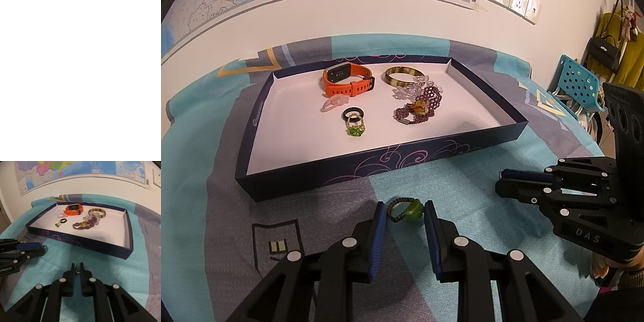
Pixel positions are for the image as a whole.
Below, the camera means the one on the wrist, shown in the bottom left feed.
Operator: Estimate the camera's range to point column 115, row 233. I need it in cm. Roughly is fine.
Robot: About 18 centimeters
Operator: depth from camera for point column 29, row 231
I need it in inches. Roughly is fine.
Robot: About 8 inches
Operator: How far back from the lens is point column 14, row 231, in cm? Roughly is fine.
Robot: About 26 centimeters
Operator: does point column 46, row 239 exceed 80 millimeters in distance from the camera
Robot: Yes
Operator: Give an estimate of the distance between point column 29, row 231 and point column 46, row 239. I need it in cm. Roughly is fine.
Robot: About 9 centimeters
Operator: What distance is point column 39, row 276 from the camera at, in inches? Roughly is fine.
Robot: About 5 inches
